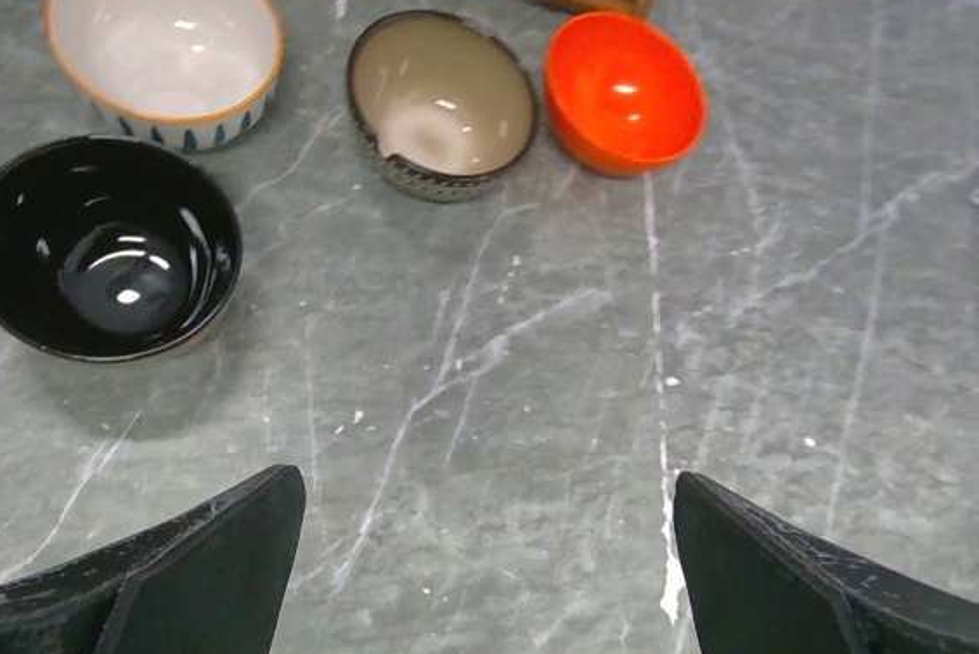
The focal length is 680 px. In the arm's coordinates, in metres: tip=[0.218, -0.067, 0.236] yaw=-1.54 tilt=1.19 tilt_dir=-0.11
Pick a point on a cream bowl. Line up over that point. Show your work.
Cream bowl: pixel (163, 51)
Going straight down, the gripper lands at: (356, 559)
Gap right in the image ≈ -0.129 m
Gap up in the image ≈ 0.276 m
Image right, in the arm's axes = (cos(yaw), sin(yaw)) = (cos(-1.54), sin(-1.54)) = (0.031, -1.000)
Image up, in the arm's axes = (-sin(yaw), cos(yaw)) = (1.000, 0.031)
Move = gap right × image right + gap up × image up = -0.129 × (0.031, -1.000) + 0.276 × (1.000, 0.031) = (0.272, 0.138) m
Goal = tip + move = (0.218, -0.067) + (0.272, 0.138) = (0.490, 0.071) m
Distance to move = √(0.272² + 0.138²) = 0.305 m
Lined up already (within 0.02 m)? 0.305 ≥ 0.02, so no
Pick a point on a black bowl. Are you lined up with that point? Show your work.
Black bowl: pixel (101, 245)
Going straight down, the gripper lands at: (356, 559)
Gap right in the image ≈ -0.140 m
Gap up in the image ≈ 0.148 m
Image right, in the arm's axes = (cos(yaw), sin(yaw)) = (cos(-1.54), sin(-1.54)) = (0.031, -1.000)
Image up, in the arm's axes = (-sin(yaw), cos(yaw)) = (1.000, 0.031)
Move = gap right × image right + gap up × image up = -0.140 × (0.031, -1.000) + 0.148 × (1.000, 0.031) = (0.144, 0.145) m
Goal = tip + move = (0.218, -0.067) + (0.144, 0.145) = (0.362, 0.078) m
Distance to move = √(0.144² + 0.145²) = 0.204 m
Lined up (within 0.02 m)? 0.204 ≥ 0.02, so no
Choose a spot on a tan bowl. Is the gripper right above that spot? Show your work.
Tan bowl: pixel (442, 106)
Going straight down, the gripper lands at: (356, 559)
Gap right in the image ≈ 0.033 m
Gap up in the image ≈ 0.277 m
Image right, in the arm's axes = (cos(yaw), sin(yaw)) = (cos(-1.54), sin(-1.54)) = (0.031, -1.000)
Image up, in the arm's axes = (-sin(yaw), cos(yaw)) = (1.000, 0.031)
Move = gap right × image right + gap up × image up = 0.033 × (0.031, -1.000) + 0.277 × (1.000, 0.031) = (0.278, -0.024) m
Goal = tip + move = (0.218, -0.067) + (0.278, -0.024) = (0.496, -0.091) m
Distance to move = √(0.278² + (-0.024)²) = 0.279 m
Lined up (within 0.02 m)? 0.279 ≥ 0.02, so no
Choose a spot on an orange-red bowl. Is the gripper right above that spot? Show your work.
Orange-red bowl: pixel (624, 94)
Going straight down, the gripper lands at: (356, 559)
Gap right in the image ≈ 0.159 m
Gap up in the image ≈ 0.313 m
Image right, in the arm's axes = (cos(yaw), sin(yaw)) = (cos(-1.54), sin(-1.54)) = (0.031, -1.000)
Image up, in the arm's axes = (-sin(yaw), cos(yaw)) = (1.000, 0.031)
Move = gap right × image right + gap up × image up = 0.159 × (0.031, -1.000) + 0.313 × (1.000, 0.031) = (0.318, -0.149) m
Goal = tip + move = (0.218, -0.067) + (0.318, -0.149) = (0.536, -0.216) m
Distance to move = √(0.318² + (-0.149)²) = 0.351 m
Lined up (within 0.02 m)? 0.351 ≥ 0.02, so no
